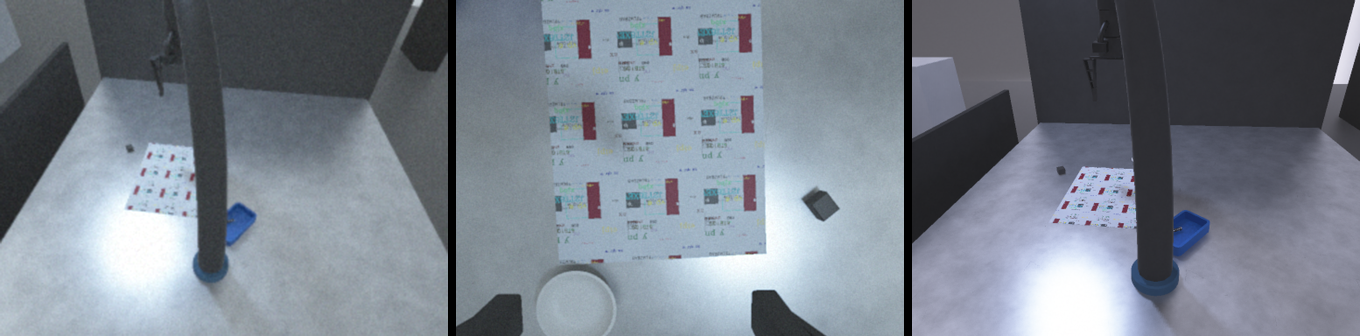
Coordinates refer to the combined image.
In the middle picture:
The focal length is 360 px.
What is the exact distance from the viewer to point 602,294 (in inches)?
13.86

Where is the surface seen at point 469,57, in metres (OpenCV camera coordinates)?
(-0.202, -0.106, 0.343)

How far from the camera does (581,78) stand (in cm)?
34.9

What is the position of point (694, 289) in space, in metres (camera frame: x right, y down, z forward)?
(0.014, 0.124, 0.363)

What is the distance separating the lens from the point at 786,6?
1.176ft

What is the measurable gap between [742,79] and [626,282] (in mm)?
233

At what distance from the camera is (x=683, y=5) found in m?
0.352

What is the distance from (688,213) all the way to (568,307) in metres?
0.152

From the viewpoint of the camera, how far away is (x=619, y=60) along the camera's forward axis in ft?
1.151

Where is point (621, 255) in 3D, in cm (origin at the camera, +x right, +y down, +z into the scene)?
(-5.9, 8.8, 35.7)

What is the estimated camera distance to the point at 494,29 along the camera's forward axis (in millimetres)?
343

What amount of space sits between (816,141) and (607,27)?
0.233 meters

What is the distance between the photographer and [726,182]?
36.1cm

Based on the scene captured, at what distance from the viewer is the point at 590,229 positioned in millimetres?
354

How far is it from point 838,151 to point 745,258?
0.468 feet

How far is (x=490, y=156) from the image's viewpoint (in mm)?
347
